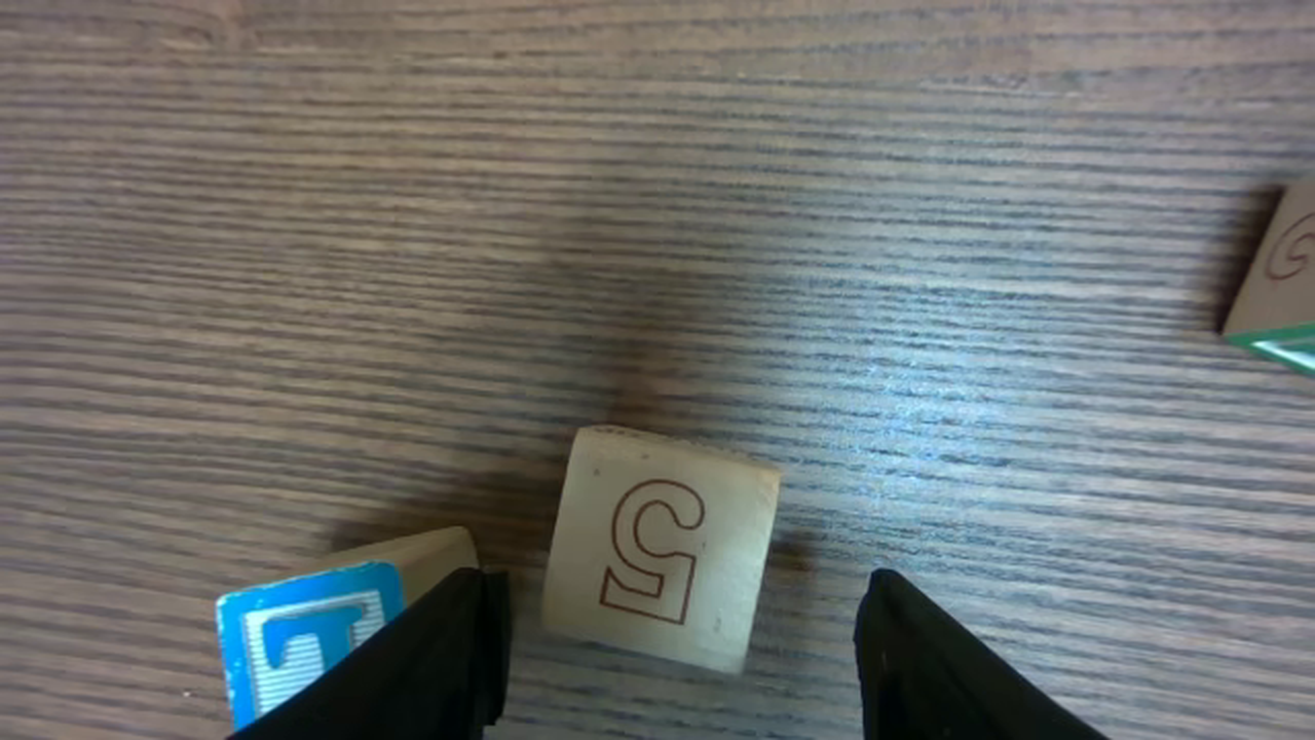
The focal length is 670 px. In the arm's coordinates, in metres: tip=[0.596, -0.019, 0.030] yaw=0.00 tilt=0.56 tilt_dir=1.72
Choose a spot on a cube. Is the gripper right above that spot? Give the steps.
Cube: at (668, 502)
Where the gripper would land: (652, 608)
Error right in the image ~ 0.002 m
Error up in the image ~ 0.016 m
Image right, in the arm's axes = (cos(yaw), sin(yaw)) = (cos(0.00), sin(0.00)) = (1.000, 0.000)
Image up, in the arm's axes = (-sin(yaw), cos(yaw)) = (0.000, 1.000)
Move = error right * image right + error up * image up = 0.002 * (1.000, 0.000) + 0.016 * (0.000, 1.000) = (0.002, 0.016) m
Goal = tip + move = (0.596, -0.019) + (0.002, 0.016) = (0.598, -0.003) m
Distance to move = sqrt(0.002**2 + 0.016**2) = 0.016 m
Lined up (within 0.02 m)? 0.016 < 0.02, so yes
